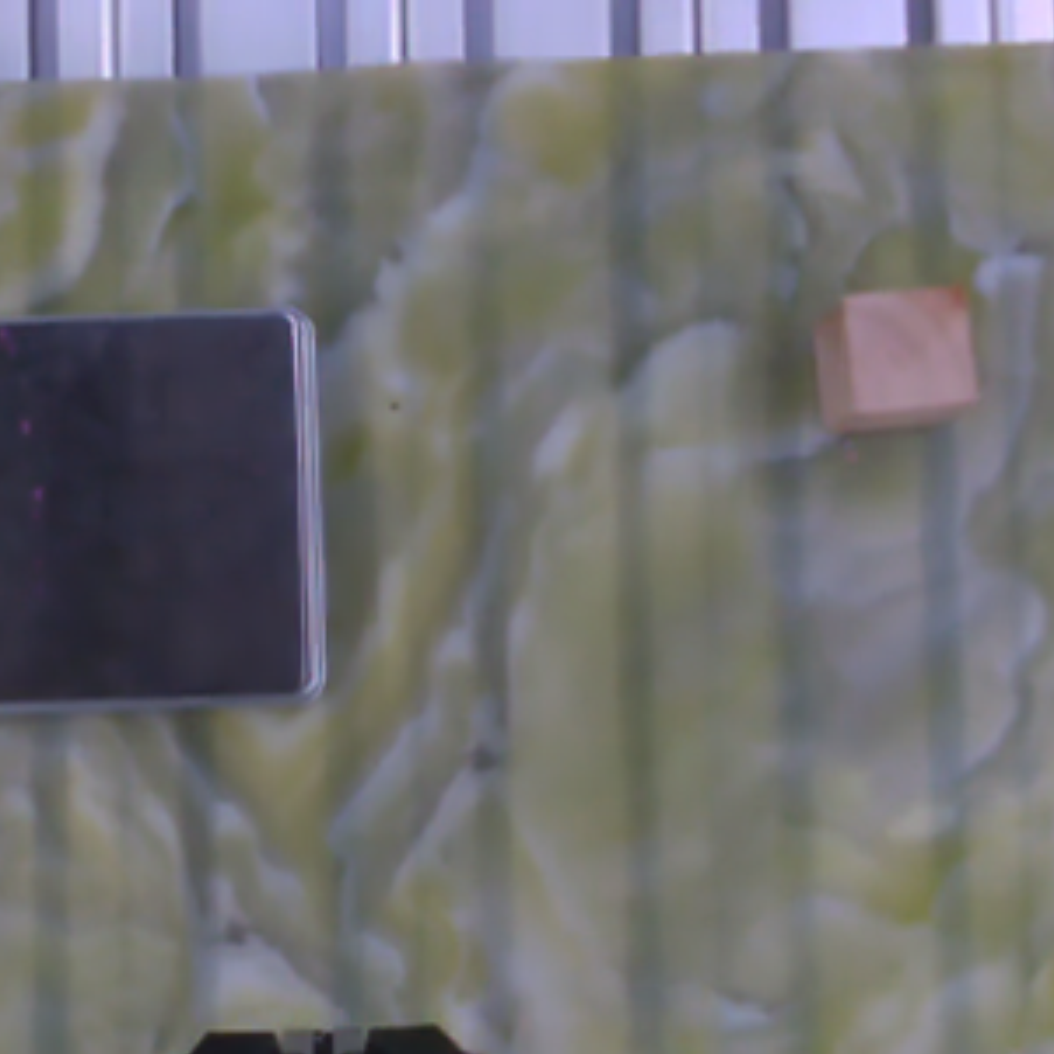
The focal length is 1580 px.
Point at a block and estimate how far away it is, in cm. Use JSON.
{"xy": [898, 362], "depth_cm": 39.8}
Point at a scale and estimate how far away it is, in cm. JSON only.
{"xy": [85, 512], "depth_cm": 41.9}
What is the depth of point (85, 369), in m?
0.42
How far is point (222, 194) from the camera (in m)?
0.44
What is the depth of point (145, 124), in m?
0.44
